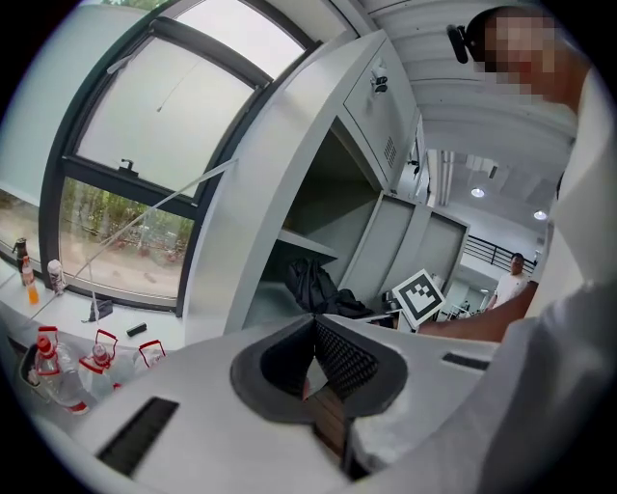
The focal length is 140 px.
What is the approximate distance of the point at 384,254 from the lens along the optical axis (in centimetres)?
35.1

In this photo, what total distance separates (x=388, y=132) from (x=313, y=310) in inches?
18.02

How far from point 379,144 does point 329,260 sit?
0.349 meters

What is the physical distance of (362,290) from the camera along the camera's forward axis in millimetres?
363

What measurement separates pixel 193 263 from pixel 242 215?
0.681m

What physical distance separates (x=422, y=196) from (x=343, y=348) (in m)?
1.000

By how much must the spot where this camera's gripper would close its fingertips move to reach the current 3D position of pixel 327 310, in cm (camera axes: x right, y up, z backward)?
(2.0, -5.4, -11.6)

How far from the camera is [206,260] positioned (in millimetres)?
355

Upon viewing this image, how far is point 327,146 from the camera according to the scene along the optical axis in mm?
284

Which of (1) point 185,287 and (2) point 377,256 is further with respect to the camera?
(1) point 185,287

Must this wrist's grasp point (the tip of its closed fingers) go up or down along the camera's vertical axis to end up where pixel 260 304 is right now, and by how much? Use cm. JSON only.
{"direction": "down", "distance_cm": 10.5}

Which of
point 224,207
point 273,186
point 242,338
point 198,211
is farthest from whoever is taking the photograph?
point 198,211

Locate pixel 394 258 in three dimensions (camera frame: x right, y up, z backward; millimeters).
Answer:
(213, -33, -337)

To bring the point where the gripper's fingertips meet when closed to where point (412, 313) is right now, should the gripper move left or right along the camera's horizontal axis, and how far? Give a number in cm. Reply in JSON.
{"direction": "right", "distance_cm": 13.3}

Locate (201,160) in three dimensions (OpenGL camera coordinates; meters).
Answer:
(-0.567, 0.439, -0.586)

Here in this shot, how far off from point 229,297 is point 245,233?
0.320ft

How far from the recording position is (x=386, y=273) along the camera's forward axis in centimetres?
34.2

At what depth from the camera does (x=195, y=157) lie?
56.2 centimetres

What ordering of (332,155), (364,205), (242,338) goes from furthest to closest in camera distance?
(364,205)
(332,155)
(242,338)

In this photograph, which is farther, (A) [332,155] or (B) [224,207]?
(B) [224,207]

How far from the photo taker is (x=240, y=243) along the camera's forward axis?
0.679 feet

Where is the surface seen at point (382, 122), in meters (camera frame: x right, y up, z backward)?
(0.172, 0.295, -0.265)

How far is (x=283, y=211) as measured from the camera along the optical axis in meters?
0.193

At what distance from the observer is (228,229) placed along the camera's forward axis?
0.274 metres

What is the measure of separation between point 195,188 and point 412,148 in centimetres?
98.1

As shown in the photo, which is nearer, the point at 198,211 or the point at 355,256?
the point at 355,256

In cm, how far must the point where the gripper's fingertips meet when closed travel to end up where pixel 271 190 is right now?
15.8
